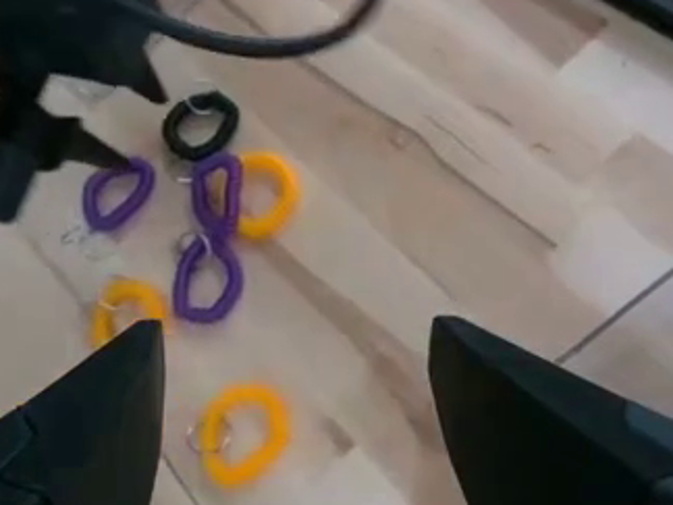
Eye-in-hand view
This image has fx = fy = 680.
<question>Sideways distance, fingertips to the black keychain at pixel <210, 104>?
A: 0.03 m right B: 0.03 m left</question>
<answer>B</answer>
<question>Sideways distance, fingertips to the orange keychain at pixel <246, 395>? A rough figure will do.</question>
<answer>0.01 m left.</answer>
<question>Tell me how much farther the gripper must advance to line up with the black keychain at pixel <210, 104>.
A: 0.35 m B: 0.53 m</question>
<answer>A</answer>
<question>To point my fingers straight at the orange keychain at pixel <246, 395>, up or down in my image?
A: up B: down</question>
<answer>B</answer>
